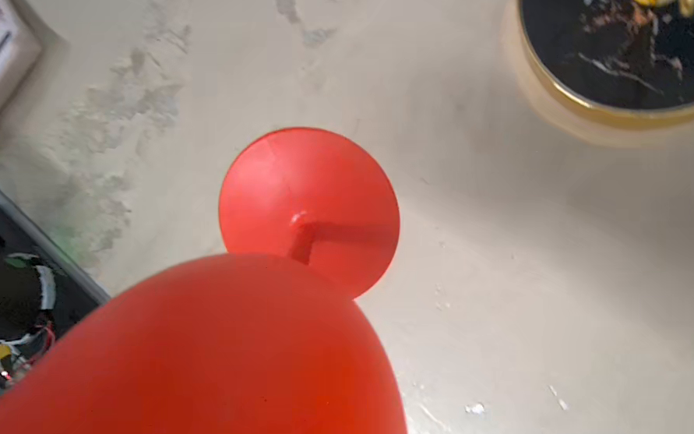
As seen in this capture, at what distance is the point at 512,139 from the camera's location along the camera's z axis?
325mm

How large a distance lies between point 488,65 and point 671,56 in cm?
10.7

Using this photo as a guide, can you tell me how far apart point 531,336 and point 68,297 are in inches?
14.19

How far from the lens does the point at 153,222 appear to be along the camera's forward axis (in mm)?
436

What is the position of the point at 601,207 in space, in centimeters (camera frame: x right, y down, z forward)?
(15.1, -0.5, 29.6)

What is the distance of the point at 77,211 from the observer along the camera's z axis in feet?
1.55

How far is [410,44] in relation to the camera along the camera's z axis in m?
0.36

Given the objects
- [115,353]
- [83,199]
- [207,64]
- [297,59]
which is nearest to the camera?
[115,353]

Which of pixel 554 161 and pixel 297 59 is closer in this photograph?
pixel 554 161

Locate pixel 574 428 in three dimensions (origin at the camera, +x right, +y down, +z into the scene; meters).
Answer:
(0.132, 0.114, 0.282)

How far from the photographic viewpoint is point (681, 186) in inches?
10.99

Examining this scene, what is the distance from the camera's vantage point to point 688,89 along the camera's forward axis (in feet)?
0.88

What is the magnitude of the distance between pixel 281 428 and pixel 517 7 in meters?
0.31

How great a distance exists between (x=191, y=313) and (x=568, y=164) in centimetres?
27.5

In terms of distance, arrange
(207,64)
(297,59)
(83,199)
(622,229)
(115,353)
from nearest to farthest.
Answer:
(115,353) < (622,229) < (297,59) < (207,64) < (83,199)

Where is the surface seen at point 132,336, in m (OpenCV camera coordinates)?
(-0.032, 0.017, 0.084)

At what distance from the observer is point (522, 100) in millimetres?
326

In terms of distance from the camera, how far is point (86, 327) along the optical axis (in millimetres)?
92

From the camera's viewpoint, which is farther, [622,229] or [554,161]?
[554,161]

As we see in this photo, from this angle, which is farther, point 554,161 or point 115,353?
point 554,161

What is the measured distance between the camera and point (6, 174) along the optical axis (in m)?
0.52

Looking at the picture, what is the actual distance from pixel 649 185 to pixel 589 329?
0.279 feet
